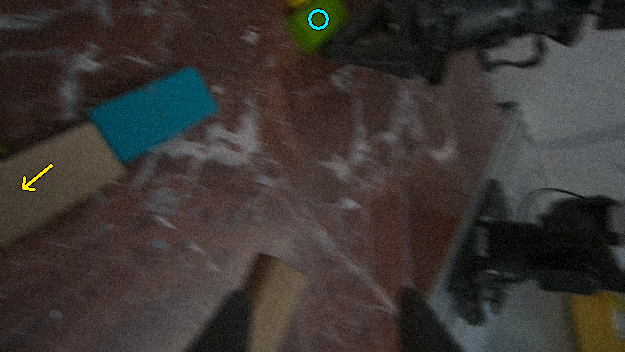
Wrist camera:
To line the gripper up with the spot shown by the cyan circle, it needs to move 0.5 centimeters left.
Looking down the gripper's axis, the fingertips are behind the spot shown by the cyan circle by 21.1 centimeters.
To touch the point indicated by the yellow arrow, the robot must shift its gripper 13.1 centimeters left, 1.0 centimeters up and 4.4 centimeters forward.
